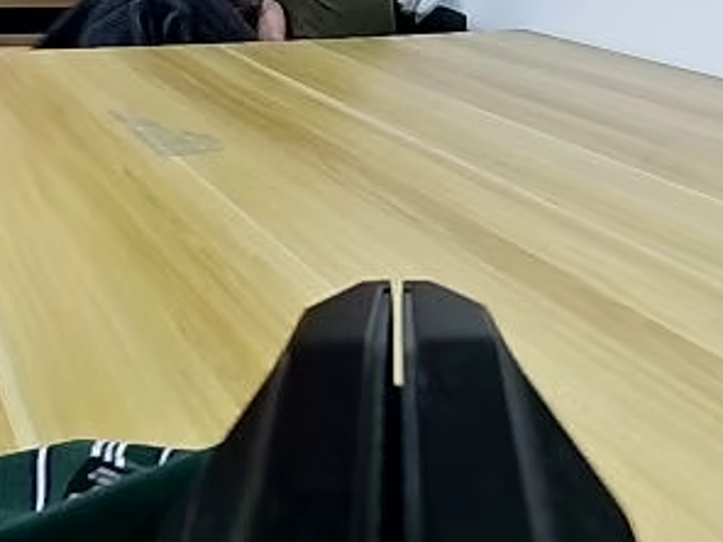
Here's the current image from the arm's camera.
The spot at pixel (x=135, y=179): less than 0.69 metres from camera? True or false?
true
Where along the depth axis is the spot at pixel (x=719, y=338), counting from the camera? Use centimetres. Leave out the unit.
34.7
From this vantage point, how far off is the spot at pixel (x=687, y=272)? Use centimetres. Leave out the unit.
40.6
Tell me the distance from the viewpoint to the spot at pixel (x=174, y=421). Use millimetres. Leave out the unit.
288
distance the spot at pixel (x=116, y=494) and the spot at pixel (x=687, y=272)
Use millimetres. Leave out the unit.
330
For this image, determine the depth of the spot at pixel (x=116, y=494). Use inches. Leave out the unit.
7.4
